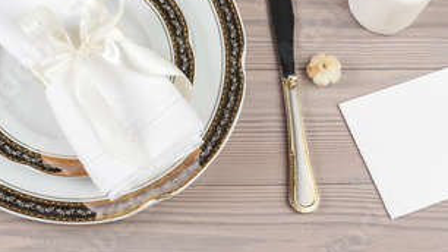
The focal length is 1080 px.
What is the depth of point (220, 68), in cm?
86.2
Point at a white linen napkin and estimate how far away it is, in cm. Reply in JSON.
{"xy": [120, 88], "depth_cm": 81.5}
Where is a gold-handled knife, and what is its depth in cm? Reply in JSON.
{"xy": [289, 78], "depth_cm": 88.4}
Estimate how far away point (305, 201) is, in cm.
85.5
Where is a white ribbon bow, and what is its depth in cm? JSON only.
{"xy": [109, 52], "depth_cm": 80.6}
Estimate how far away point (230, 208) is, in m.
0.859
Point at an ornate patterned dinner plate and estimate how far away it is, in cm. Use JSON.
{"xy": [25, 93], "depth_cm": 86.1}
